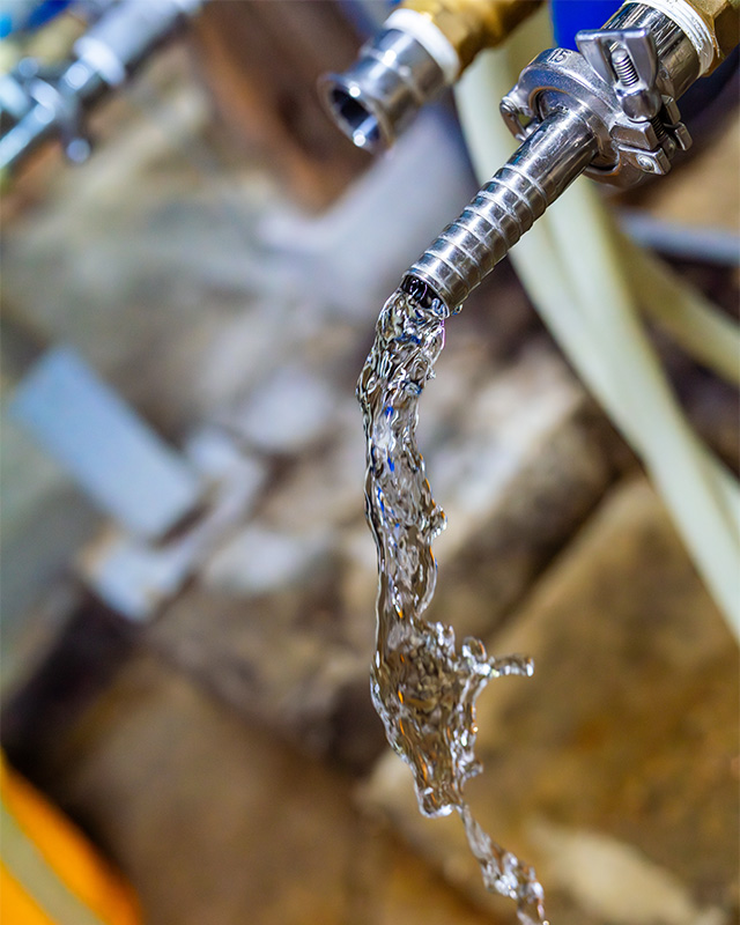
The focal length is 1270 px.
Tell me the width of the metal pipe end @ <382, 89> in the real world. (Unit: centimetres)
Something like 3.1 centimetres.

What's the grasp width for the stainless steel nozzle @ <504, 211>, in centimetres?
Close to 1.8 centimetres.

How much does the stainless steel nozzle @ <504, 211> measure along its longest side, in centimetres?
Estimated 7.2 centimetres.

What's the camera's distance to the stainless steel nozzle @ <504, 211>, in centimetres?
38.5 centimetres from the camera.

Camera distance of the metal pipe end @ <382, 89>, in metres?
Estimated at 0.478 metres.

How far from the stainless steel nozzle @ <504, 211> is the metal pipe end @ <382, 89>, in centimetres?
roughly 11.9 centimetres

